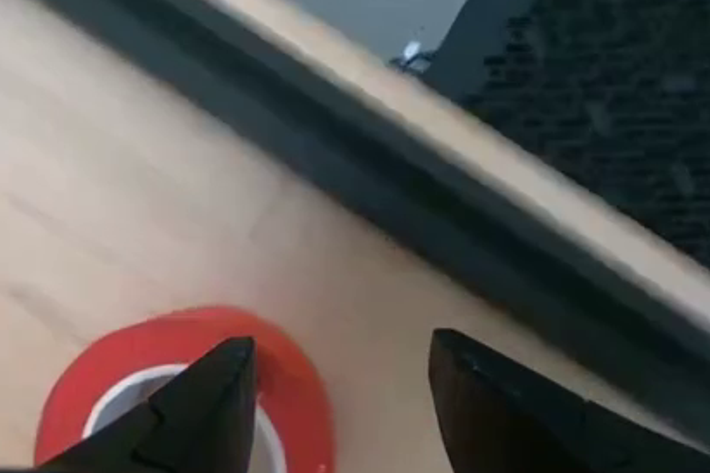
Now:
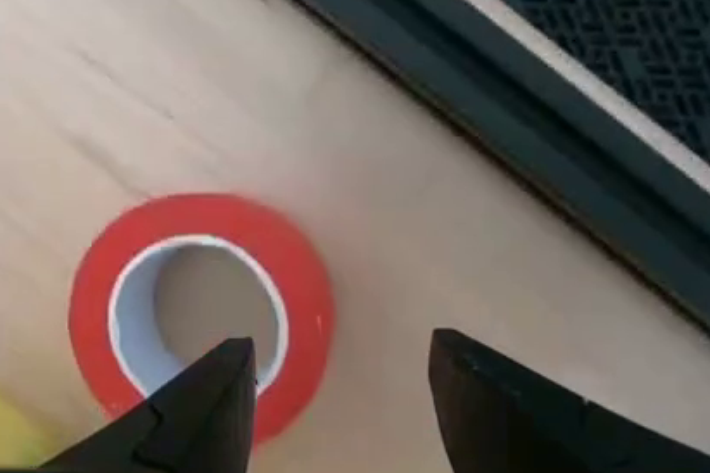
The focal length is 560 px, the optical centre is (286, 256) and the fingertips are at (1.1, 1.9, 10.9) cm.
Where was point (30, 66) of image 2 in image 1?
out of view
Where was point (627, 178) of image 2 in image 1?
[588, 292]
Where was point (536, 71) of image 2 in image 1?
[478, 190]
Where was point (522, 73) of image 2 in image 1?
[464, 191]
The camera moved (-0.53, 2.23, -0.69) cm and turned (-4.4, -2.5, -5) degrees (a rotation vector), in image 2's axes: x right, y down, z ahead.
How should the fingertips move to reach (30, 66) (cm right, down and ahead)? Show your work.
Match in image 1: out of view, so can't triangulate
Estimated depth ≈ 14.7 cm
Right of the camera = (x − centre x) × depth ÷ focal length = (30 − 286) × 14.7 ÷ 560 = -6.7 cm
Down from the camera = (y − centre y) × depth ÷ focal length = (66 − 256) × 14.7 ÷ 560 = -5.0 cm
Offset = (right, down, depth) − fingertips = (-6.7, -5.0, 14.7) − (1.1, 1.9, 10.9) = (-7.8, -6.9, 3.8) cm
Between the fingers? no
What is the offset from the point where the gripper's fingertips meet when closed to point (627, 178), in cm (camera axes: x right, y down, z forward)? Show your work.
Match in image 1: (588, 292)
Lens distortion: small
Without the rotation = (588, 292) rotated by (4.4, 2.5, 5) degrees = (617, 277)
Shift in y = 277 − 178 = 99 px
Pixels from centre = 277 − 256 = 21 px
Depth = (focal length × move down − pixels from centre × move ahead) ÷ shift = (560 × 2.23 − 21 × (-0.69)) ÷ 99 = (1248.8 − (-14.49)) ÷ 99 = 1263.29 ÷ 99 = 12.8 cm
Right of the camera = (x − centre x) × depth ÷ focal length = (627 − 286) × 12.8 ÷ 560 = 7.8 cm
Down from the camera = (y − centre y) × depth ÷ focal length = (178 − 256) × 12.8 ÷ 560 = -1.8 cm
Offset = (right, down, depth) − fingertips = (7.8, -1.8, 12.8) − (1.1, 1.9, 10.9) = (6.7, -3.7, 1.9) cm
Between the fingers? no
